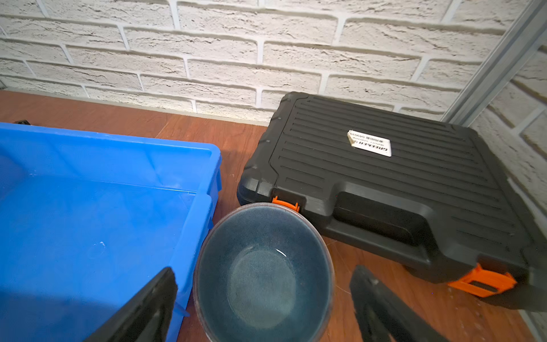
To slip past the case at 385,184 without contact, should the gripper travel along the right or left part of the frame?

Left.

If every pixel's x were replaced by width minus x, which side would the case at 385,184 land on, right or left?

Left.

